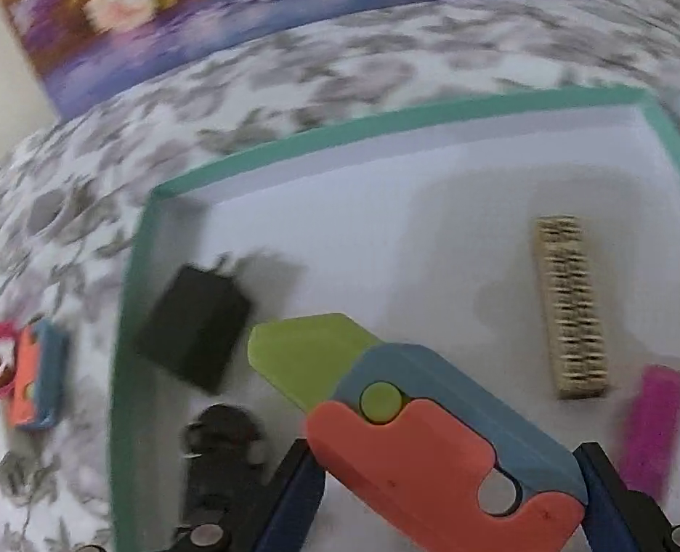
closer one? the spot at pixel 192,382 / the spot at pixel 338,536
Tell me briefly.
The spot at pixel 338,536.
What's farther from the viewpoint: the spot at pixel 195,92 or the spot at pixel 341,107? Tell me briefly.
The spot at pixel 195,92, by depth.
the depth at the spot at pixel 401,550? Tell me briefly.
Depth: 14.8 cm.
